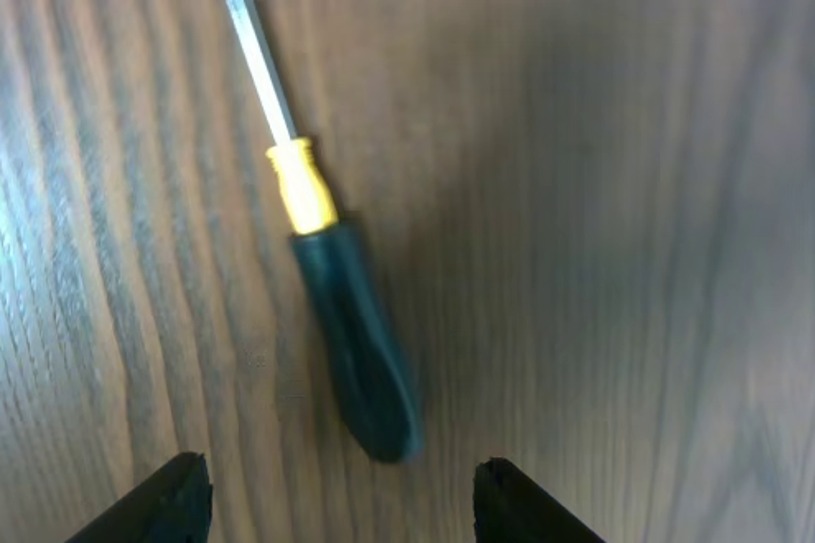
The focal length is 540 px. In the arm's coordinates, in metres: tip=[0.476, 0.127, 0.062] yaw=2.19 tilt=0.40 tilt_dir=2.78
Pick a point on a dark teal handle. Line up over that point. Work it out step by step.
Dark teal handle: at (379, 403)
Going straight down, the gripper lands at: (264, 351)
Offset right in the image ≈ 0.037 m
Offset up in the image ≈ -0.020 m
Image right, in the arm's axes = (cos(yaw), sin(yaw)) = (cos(2.19), sin(2.19)) = (-0.580, 0.814)
Image up, in the arm's axes = (-sin(yaw), cos(yaw)) = (-0.814, -0.580)
Move = offset right * image right + offset up * image up = 0.037 * (-0.580, 0.814) + (-0.020) * (-0.814, -0.580) = (-0.005, 0.042) m
New position = tip + move = (0.476, 0.127) + (-0.005, 0.042) = (0.471, 0.169) m
Distance to move = sqrt((-0.005)^2 + 0.042^2) = 0.042 m
Lined up already (within 0.02 m)? 0.042 >= 0.02, so no
